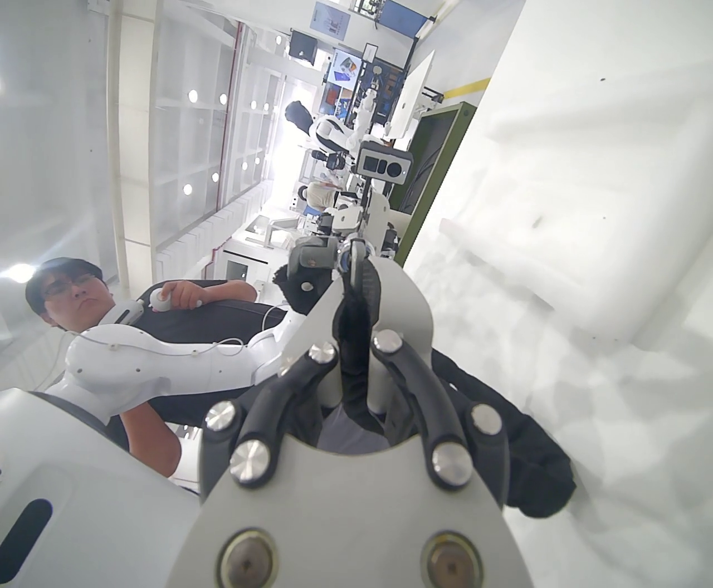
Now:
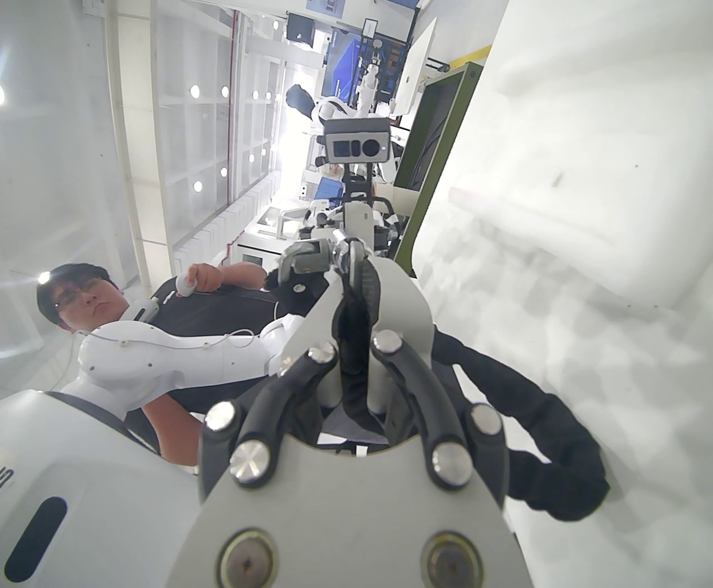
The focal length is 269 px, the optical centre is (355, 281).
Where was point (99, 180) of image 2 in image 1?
[86, 175]
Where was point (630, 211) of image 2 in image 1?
[596, 257]
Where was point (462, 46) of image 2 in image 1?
[457, 78]
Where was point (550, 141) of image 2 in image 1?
[532, 187]
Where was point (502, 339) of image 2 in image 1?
[483, 361]
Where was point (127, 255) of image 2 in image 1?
[108, 253]
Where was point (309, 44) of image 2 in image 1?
[311, 62]
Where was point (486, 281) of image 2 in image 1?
[471, 307]
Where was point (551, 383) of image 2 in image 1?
[526, 405]
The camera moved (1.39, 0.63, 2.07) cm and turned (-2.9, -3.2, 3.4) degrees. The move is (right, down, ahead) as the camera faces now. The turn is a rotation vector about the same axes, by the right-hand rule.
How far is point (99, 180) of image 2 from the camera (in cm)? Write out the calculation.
Match in image 1: (86, 175)
Lens distortion: too large to triangulate
Depth ≈ 413.2 cm
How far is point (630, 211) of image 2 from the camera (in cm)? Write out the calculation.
Match in image 1: (596, 257)
Lens distortion: too large to triangulate
Depth ≈ 15.9 cm
